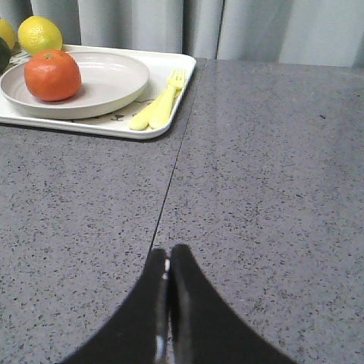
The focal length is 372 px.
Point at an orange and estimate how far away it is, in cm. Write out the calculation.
Location: (52, 74)
Edges: (25, 79), (79, 71)
Size in the image = √((79 − 25)² + (79 − 71)²) = 55 px
True size ≈ 6.8 cm
Depth = focal length × true size ÷ size in the image = 372 × 6.8 ÷ 55 = 46.0 cm
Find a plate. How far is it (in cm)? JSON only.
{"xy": [113, 79], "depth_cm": 57.3}
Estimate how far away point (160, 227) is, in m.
0.321
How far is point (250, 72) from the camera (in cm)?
60.8
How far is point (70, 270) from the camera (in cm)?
28.5
